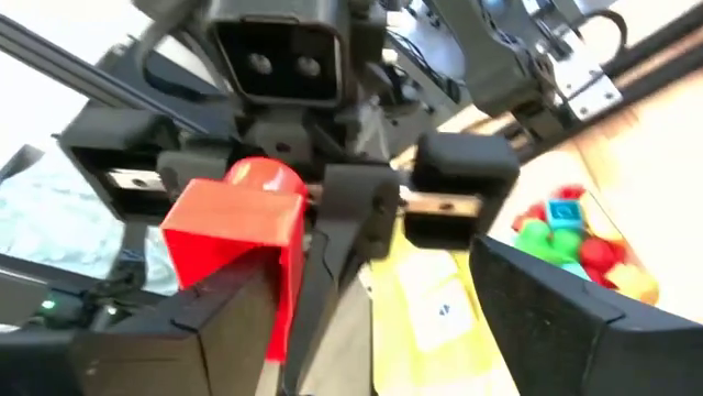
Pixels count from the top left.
**Side of the red block at pixel (235, 215) with respect to the end effector: left or right?
(A) right
(B) left**
B

